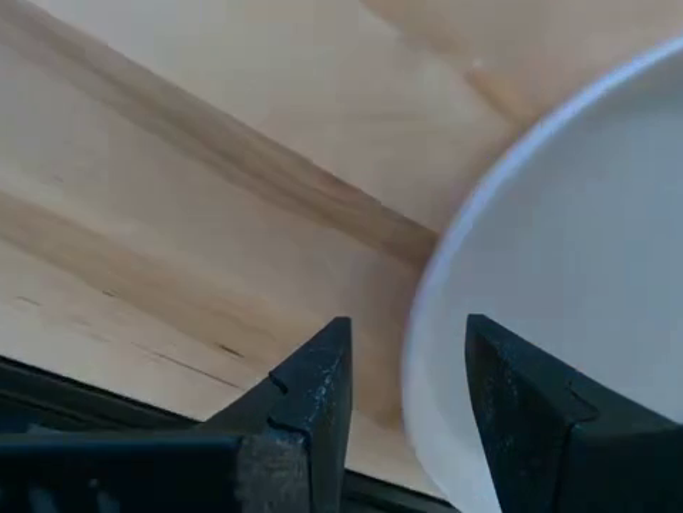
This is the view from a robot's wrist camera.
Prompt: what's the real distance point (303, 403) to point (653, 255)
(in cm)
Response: 13.2 cm.

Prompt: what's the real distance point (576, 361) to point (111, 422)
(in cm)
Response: 16.0 cm.

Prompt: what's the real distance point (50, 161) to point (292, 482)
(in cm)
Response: 10.5 cm.

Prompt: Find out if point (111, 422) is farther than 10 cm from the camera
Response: Yes.

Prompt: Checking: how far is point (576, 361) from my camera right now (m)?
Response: 0.159 m.

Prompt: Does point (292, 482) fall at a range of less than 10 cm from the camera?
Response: Yes.

